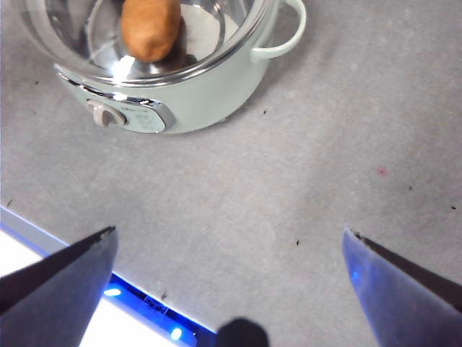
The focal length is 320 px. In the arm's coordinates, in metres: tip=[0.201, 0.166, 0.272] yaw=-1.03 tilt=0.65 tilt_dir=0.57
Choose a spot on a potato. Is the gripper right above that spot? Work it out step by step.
Potato: pixel (149, 24)
Going straight down, the gripper lands at: (240, 259)
Error right in the picture ≈ -0.090 m
Error up in the picture ≈ 0.222 m
Picture right, in the arm's axes = (cos(yaw), sin(yaw)) = (cos(-1.03), sin(-1.03)) = (0.515, -0.857)
Picture up, in the arm's axes = (-sin(yaw), cos(yaw)) = (0.857, 0.515)
Move = error right × picture right + error up × picture up = -0.090 × (0.515, -0.857) + 0.222 × (0.857, 0.515) = (0.144, 0.191) m
Goal = tip + move = (0.201, 0.166) + (0.144, 0.191) = (0.345, 0.357) m
Length of the move = √(0.144² + 0.191²) = 0.239 m
Lined up (within 0.02 m)? 0.239 ≥ 0.02, so no
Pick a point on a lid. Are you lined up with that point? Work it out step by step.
Lid: pixel (77, 32)
Going straight down, the gripper lands at: (240, 259)
Error right in the picture ≈ -0.181 m
Error up in the picture ≈ 0.239 m
Picture right, in the arm's axes = (cos(yaw), sin(yaw)) = (cos(-1.03), sin(-1.03)) = (0.515, -0.857)
Picture up, in the arm's axes = (-sin(yaw), cos(yaw)) = (0.857, 0.515)
Move = error right × picture right + error up × picture up = -0.181 × (0.515, -0.857) + 0.239 × (0.857, 0.515) = (0.112, 0.278) m
Goal = tip + move = (0.201, 0.166) + (0.112, 0.278) = (0.313, 0.444) m
Length of the move = √(0.112² + 0.278²) = 0.300 m
Lined up (within 0.02 m)? 0.300 ≥ 0.02, so no
